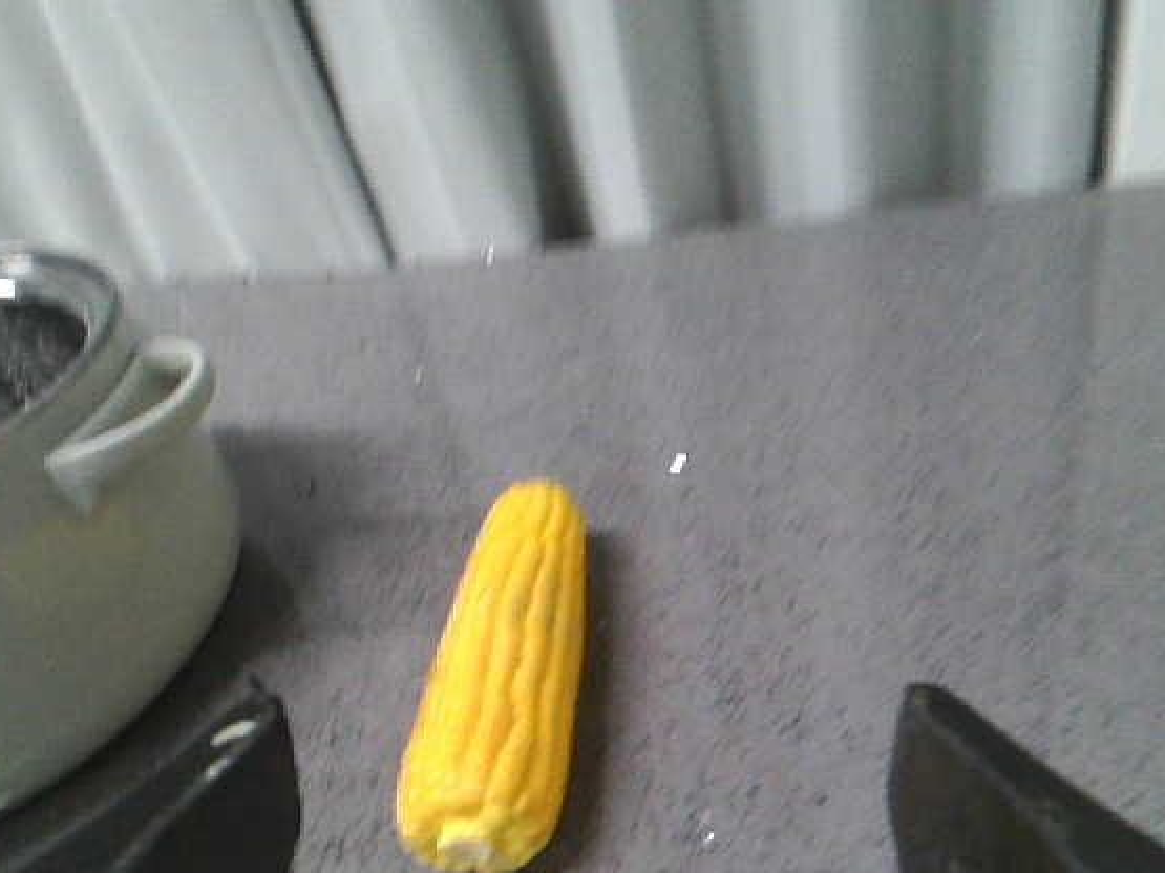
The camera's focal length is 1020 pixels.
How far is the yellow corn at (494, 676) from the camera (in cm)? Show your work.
True size ≈ 4.6 cm
Opposite edges: (433, 667), (576, 690)
Apparent size = √((576 − 433)² + (690 − 667)²) = 145 px
Depth = focal length × true size ÷ apparent size = 1020 × 4.6 ÷ 145 = 32.4 cm
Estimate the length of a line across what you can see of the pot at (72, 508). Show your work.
True size ≈ 19.9 cm
Opposite edges: (73, 261), (73, 767)
Apparent size = 767 − 261 = 506 px
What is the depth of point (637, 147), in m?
0.652
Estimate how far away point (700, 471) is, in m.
0.457
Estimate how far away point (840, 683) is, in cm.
35.0
